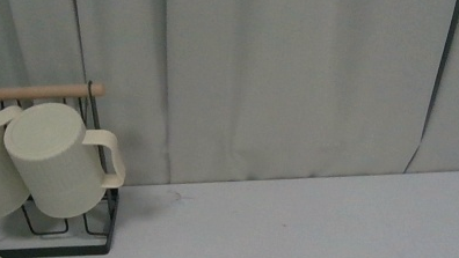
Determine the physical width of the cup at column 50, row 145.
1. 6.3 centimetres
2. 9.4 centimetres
2
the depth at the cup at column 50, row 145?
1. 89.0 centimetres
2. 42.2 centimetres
2
